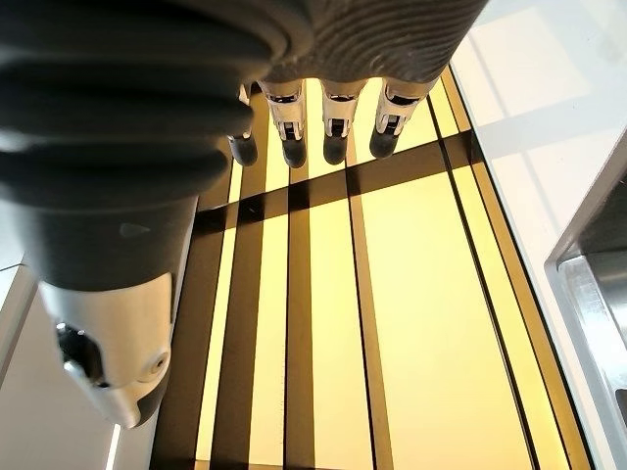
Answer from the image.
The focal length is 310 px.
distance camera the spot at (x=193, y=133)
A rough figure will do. 7 cm
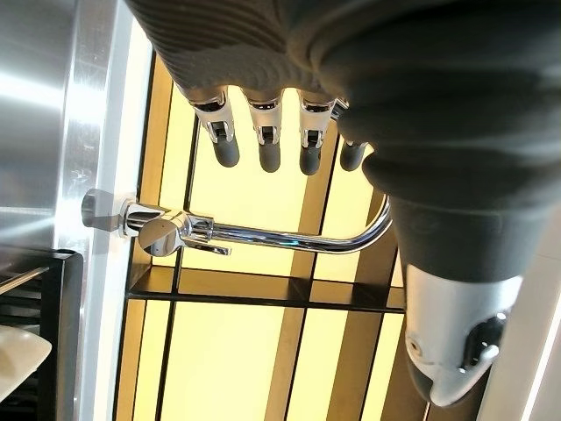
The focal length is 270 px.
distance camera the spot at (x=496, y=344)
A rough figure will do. 8 cm
